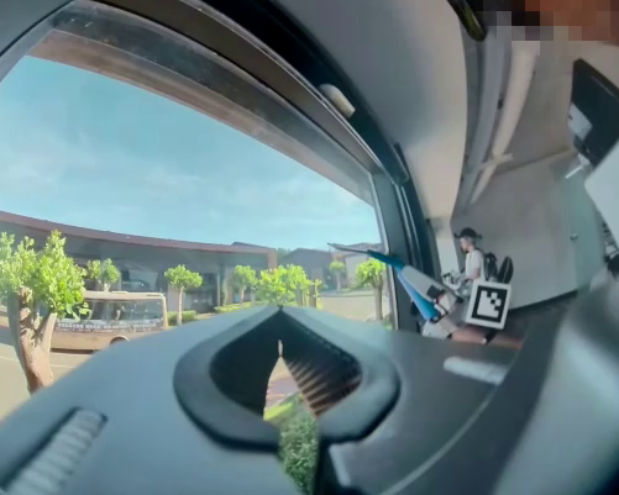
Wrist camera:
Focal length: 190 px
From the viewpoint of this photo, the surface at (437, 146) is 0.584 meters away.
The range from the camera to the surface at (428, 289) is 0.291 meters.
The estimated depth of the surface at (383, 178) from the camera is 0.560 meters.
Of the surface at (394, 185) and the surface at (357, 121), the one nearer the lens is the surface at (357, 121).
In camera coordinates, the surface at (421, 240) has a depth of 0.524 meters.
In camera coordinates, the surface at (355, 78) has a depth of 0.310 meters.
